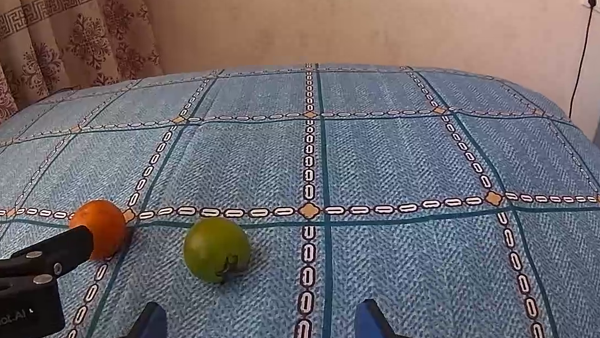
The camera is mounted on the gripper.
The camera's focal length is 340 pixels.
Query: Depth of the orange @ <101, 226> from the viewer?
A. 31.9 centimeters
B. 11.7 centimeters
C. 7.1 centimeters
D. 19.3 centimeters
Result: D
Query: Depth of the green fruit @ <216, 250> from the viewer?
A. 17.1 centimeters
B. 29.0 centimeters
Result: A
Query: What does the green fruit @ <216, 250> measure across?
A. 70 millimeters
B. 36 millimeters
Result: B
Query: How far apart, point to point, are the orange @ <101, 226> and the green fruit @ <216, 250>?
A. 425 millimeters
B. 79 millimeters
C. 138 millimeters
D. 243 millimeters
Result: B
